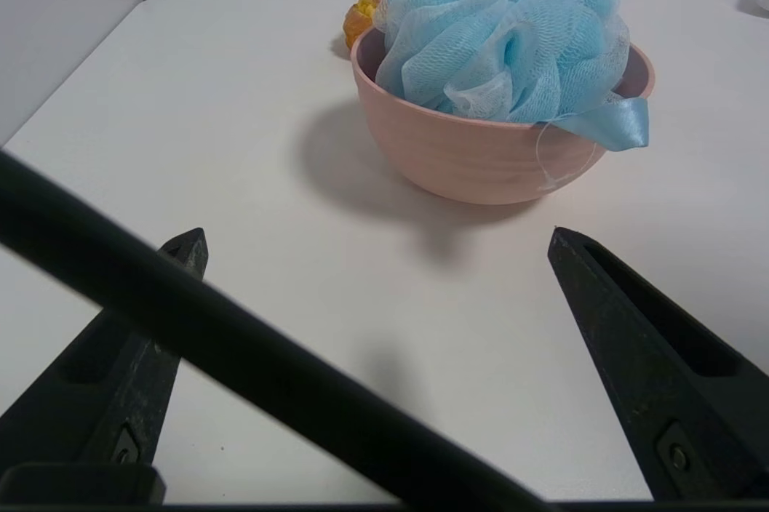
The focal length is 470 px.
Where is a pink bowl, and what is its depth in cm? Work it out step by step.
Pixel: (465, 158)
Edge pixels: (357, 86), (555, 189)
Size in the image = √((555 - 357)² + (189 - 86)²) = 223 px
Physical size ≈ 10.7 cm
Depth = focal length × physical size / size in the image = 470 × 10.7 / 223 = 22.6 cm
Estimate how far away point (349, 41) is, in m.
0.41
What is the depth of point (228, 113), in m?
0.36
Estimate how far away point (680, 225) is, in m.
0.26
